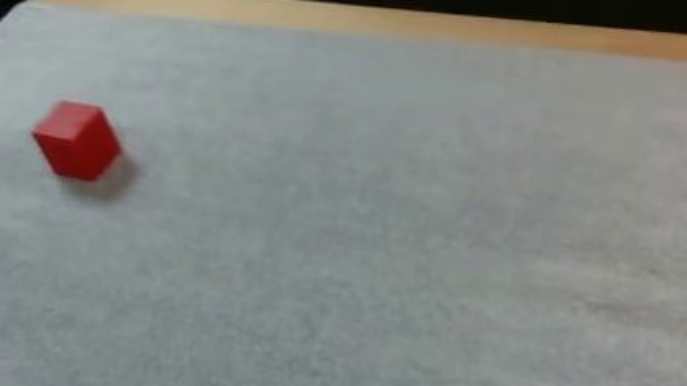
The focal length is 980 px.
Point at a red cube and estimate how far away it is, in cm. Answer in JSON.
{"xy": [75, 138], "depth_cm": 69.7}
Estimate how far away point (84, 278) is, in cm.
66.0
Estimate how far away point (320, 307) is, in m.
0.598
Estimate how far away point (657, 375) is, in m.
0.516
